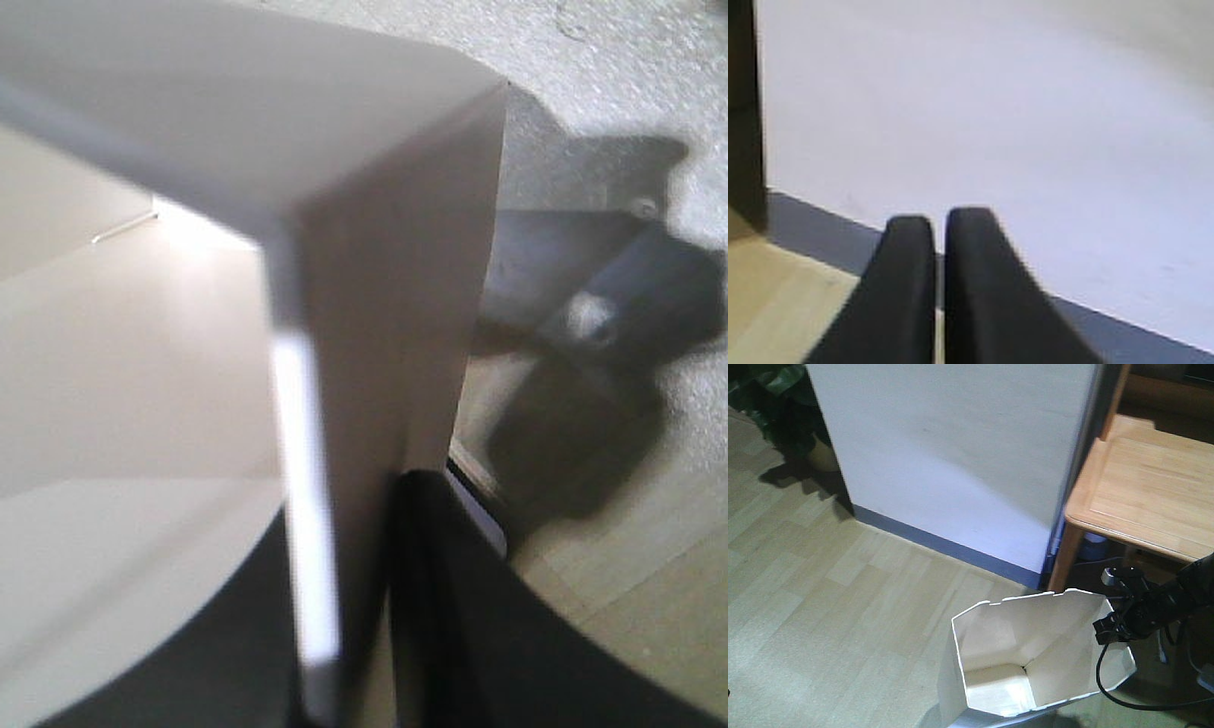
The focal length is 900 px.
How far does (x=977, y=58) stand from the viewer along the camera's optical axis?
3.723ft

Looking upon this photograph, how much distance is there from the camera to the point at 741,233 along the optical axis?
1.540m

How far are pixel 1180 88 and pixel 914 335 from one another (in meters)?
0.985

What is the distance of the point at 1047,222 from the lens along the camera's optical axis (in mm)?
1234

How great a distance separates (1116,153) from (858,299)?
41.32 inches

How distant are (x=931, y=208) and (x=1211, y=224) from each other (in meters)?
0.399

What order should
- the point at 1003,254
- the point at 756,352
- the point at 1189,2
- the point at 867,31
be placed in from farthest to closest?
1. the point at 867,31
2. the point at 756,352
3. the point at 1189,2
4. the point at 1003,254

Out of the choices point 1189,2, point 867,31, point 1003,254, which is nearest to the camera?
point 1003,254

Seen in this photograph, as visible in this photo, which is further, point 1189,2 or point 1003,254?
point 1189,2

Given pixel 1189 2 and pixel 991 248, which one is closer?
pixel 991 248

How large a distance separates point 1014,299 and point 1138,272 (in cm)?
114.4

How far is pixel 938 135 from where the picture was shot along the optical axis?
123.8 cm

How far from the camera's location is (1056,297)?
1.301m

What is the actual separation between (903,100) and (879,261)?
1.136 m

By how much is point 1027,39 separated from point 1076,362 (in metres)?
1.016

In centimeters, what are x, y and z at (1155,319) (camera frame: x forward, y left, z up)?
(125.3, -24.3, -17.9)

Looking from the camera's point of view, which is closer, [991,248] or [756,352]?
[991,248]

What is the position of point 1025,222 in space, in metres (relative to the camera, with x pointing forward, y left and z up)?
(1.249, -0.074, -0.055)

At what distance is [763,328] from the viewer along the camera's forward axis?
3.570 ft

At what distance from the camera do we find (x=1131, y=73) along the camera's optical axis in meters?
1.053

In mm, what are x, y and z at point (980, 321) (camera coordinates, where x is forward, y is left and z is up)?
(94, -1, -14)

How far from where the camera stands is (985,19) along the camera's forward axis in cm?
109.6

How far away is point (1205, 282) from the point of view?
1.183 metres
